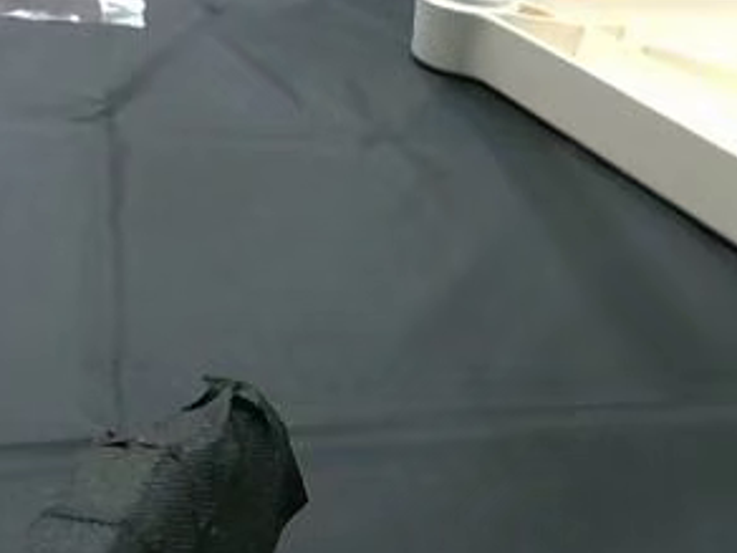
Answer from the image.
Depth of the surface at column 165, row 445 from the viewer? 3 in
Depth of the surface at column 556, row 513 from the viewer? 11 in
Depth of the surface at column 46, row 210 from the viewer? 15 in
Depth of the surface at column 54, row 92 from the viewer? 18 in
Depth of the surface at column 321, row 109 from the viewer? 19 in
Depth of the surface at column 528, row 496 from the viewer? 11 in
